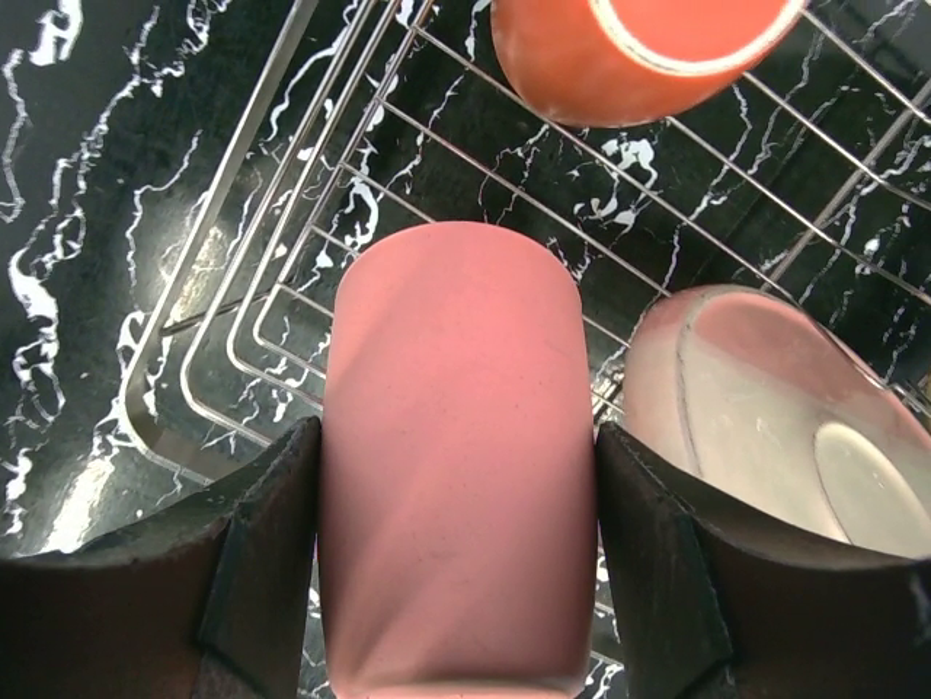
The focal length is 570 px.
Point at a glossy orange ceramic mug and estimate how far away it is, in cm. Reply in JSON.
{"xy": [589, 61], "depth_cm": 15.0}
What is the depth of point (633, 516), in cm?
10.6
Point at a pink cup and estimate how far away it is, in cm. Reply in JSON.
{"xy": [457, 479], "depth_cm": 11.2}
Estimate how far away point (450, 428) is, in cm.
11.7
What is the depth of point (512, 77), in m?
0.216
